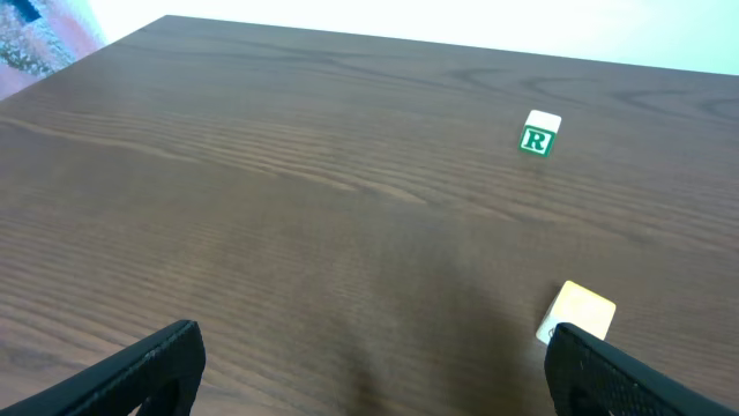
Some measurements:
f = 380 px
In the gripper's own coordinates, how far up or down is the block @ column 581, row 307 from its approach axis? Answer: down: 3.0 in
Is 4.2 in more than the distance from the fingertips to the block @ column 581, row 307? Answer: no
